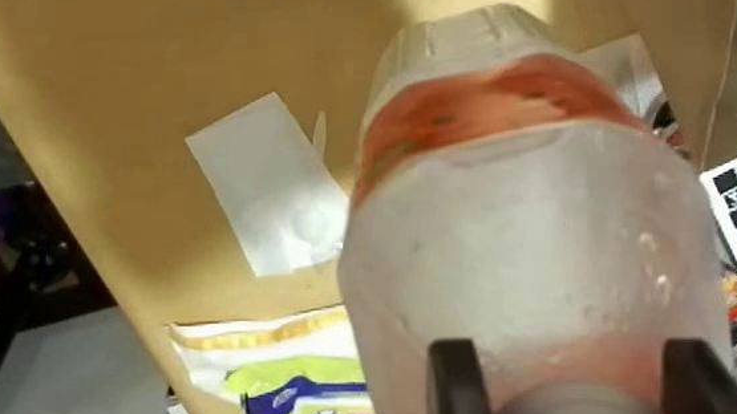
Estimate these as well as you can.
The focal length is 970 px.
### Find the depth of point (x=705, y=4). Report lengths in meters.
Point (x=705, y=4) sits about 0.457 m away.

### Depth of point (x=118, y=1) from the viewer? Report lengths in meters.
It's about 0.823 m away.

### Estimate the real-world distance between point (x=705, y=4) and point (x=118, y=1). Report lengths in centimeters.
It's about 51.7 cm.

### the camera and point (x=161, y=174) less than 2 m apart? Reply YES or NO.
YES

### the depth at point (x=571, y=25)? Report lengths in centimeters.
About 80.9 cm from the camera.

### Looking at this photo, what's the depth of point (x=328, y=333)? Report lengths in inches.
37.6 in, roughly.

